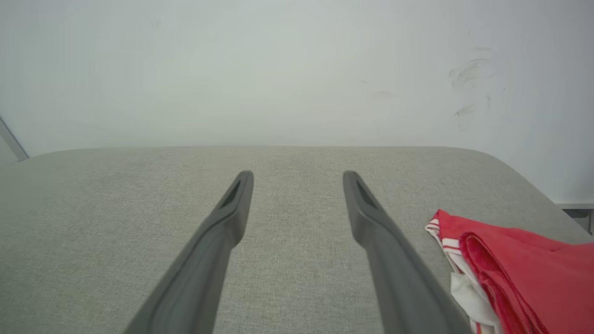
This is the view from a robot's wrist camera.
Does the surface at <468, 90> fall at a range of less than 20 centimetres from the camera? No.
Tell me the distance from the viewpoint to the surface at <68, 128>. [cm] 72.1 centimetres.
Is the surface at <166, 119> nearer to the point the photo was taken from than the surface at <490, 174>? No.
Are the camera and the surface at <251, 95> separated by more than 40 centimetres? Yes.
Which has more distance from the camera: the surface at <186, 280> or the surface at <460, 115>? The surface at <460, 115>.
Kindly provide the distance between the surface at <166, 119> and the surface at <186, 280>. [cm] 71.2 centimetres.
